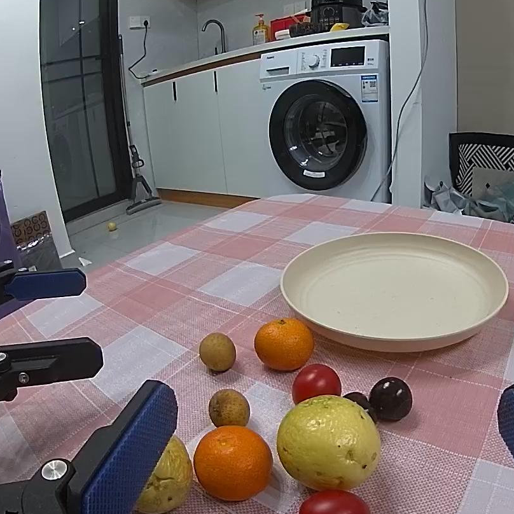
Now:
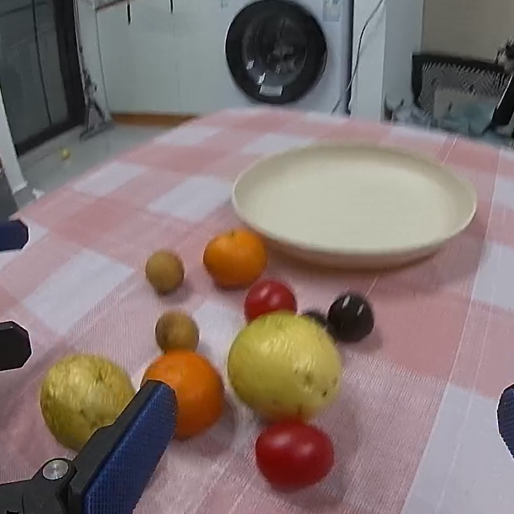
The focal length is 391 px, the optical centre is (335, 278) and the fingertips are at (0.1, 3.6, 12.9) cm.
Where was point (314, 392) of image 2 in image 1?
[355, 464]
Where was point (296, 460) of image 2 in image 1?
out of view
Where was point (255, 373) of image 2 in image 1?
[302, 448]
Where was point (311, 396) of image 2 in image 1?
[352, 468]
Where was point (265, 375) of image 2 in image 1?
[311, 449]
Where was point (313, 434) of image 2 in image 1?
[352, 502]
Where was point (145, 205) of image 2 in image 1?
[197, 287]
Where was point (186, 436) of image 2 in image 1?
[234, 501]
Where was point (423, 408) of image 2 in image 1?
[455, 481]
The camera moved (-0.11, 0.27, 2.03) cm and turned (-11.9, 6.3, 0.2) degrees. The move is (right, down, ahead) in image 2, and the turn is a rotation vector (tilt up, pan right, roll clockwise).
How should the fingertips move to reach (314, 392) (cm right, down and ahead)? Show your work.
In image 1: (355, 464)
Lens distortion: too large to triangulate
Depth by eye ≈ 14.6 cm
Right of the camera = (x - centre x) × depth / focal length = (314 - 335) × 14.6 / 391 = -0.8 cm
Down from the camera = (y - centre y) × depth / focal length = (392 - 278) × 14.6 / 391 = 4.3 cm
Offset = (right, down, depth) - fingertips = (-0.8, 4.3, 14.6) - (0.1, 3.6, 12.9) = (-0.9, 0.7, 1.7) cm
Is that point where the fingertips would close? maybe
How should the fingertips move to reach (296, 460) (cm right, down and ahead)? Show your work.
In image 1: out of view, so can't triangulate
Depth by eye ≈ 13.3 cm
Right of the camera ≈ -1.5 cm
Down from the camera ≈ 6.7 cm
Offset = (right, down, depth) - fingertips = (-1.5, 6.7, 13.3) - (0.1, 3.6, 12.9) = (-1.6, 3.1, 0.4) cm
Is that point where the fingertips would close? no
